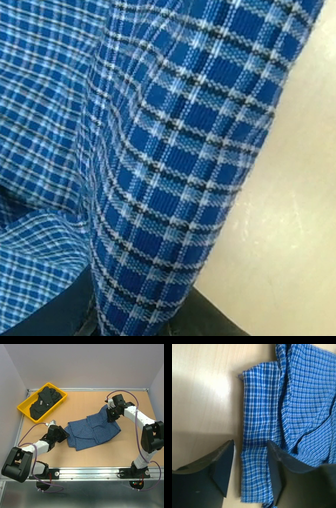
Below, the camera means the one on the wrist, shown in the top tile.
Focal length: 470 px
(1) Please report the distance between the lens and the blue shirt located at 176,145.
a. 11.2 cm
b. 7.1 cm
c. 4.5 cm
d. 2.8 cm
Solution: b
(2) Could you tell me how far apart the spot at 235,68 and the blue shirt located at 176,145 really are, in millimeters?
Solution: 14 mm
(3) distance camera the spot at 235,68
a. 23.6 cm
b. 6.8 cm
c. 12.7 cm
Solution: b
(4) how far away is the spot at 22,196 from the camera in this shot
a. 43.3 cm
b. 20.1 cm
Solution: b
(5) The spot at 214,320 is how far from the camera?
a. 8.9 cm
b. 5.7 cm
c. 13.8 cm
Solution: a
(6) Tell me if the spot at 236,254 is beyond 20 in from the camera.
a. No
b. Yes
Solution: a
